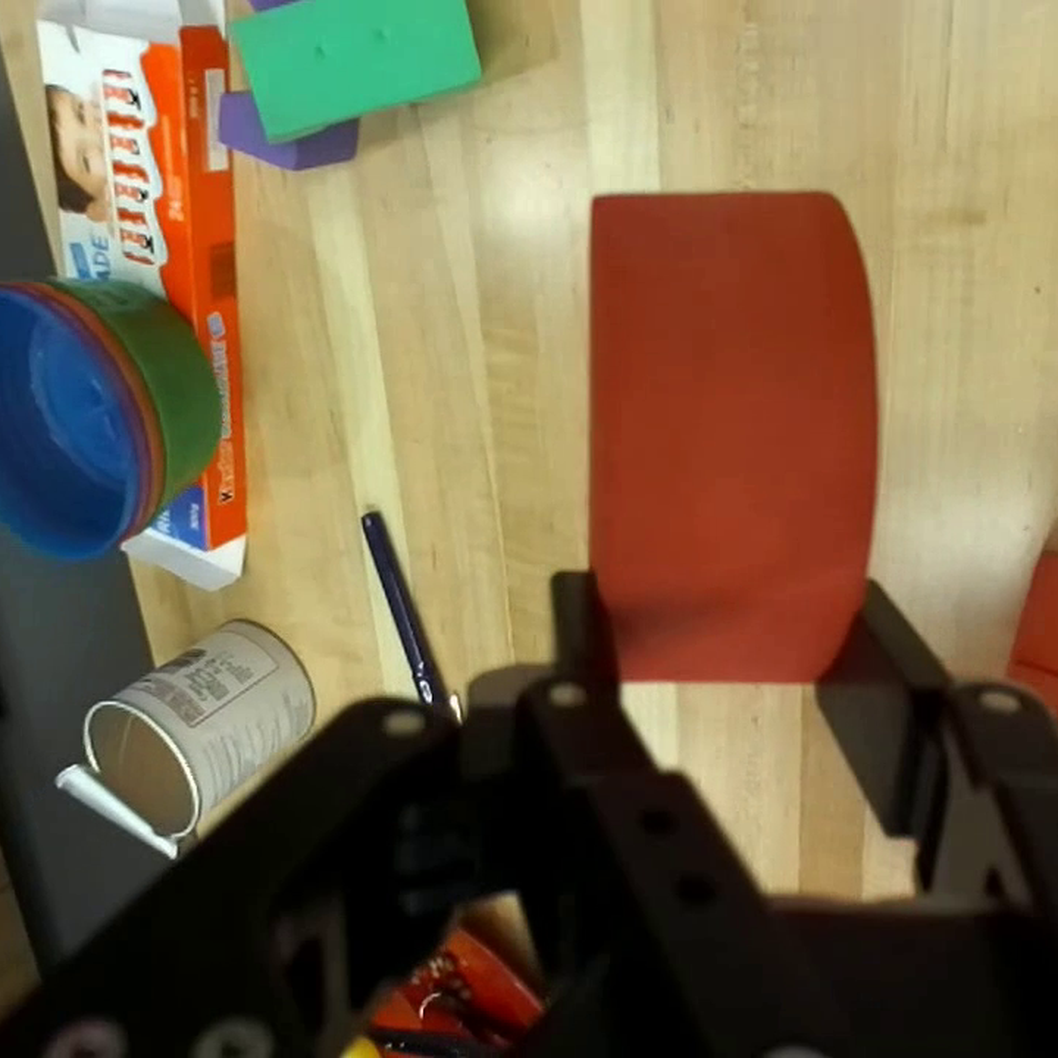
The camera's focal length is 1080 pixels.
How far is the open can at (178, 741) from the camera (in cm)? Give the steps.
True span ≈ 11.1 cm
Endpoints: (115, 799), (285, 643)
Span in the image = √((285 − 115)² + (799 − 643)²) = 231 px
Distance = focal length × true span ÷ span in the image = 1080 × 11.1 ÷ 231 = 51.9 cm
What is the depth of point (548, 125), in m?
0.380
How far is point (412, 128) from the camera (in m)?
0.408
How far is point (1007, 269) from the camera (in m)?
0.324
